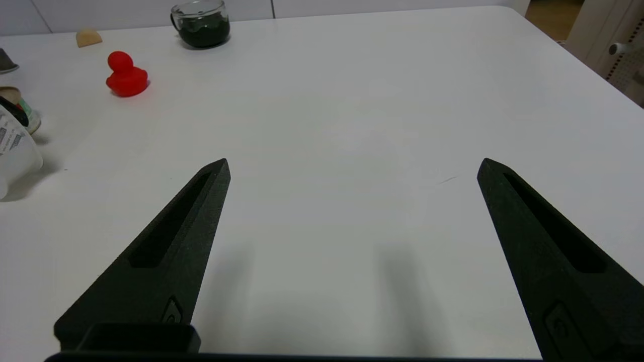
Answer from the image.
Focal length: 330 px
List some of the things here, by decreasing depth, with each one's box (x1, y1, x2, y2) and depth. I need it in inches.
1. beige wooden block: [76, 29, 102, 48]; 21.0 in
2. glass cup: [171, 0, 230, 48]; 18.1 in
3. red rubber duck: [106, 51, 147, 97]; 15.1 in
4. tin can: [0, 86, 41, 134]; 13.7 in
5. white plastic container: [0, 106, 43, 199]; 10.2 in

